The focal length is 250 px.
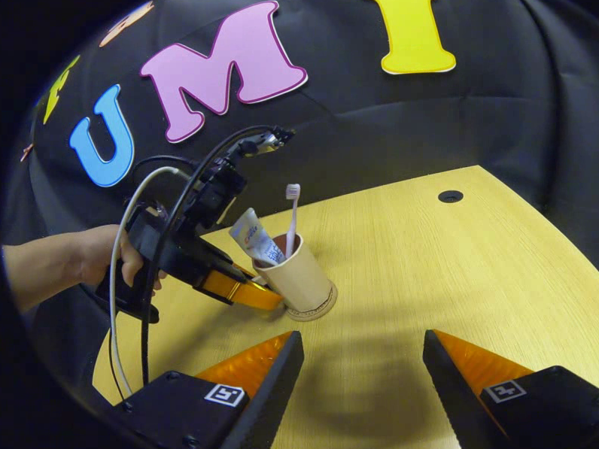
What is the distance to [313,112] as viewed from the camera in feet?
1.51

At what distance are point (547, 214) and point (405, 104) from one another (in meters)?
0.51

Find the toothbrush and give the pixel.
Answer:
[293,214]

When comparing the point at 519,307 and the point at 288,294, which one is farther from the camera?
the point at 288,294

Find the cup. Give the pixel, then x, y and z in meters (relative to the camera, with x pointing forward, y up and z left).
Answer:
[302,281], at (0.302, -0.082, -0.003)

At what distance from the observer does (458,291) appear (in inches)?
9.63

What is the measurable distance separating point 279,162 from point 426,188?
1.144 feet

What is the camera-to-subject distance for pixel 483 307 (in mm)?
205

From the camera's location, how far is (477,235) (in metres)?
0.30

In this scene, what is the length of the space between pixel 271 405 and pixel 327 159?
538 millimetres

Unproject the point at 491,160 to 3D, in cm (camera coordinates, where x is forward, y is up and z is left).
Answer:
(44.2, 19.2, -46.3)

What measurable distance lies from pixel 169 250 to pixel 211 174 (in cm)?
9.3

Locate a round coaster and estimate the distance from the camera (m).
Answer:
(323,308), 0.319 m

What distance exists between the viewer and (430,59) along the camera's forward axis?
32.5 centimetres

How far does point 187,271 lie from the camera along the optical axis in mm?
221

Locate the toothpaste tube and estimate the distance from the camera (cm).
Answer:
(253, 241), 27.9 cm

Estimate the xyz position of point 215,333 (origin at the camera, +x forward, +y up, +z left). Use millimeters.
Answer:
(361, -206, 155)

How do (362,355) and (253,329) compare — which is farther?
(253,329)

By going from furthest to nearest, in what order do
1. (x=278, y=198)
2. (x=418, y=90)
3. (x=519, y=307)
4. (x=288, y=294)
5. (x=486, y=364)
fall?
1. (x=278, y=198)
2. (x=418, y=90)
3. (x=288, y=294)
4. (x=519, y=307)
5. (x=486, y=364)

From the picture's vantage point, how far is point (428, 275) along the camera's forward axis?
0.952ft

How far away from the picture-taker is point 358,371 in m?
0.22
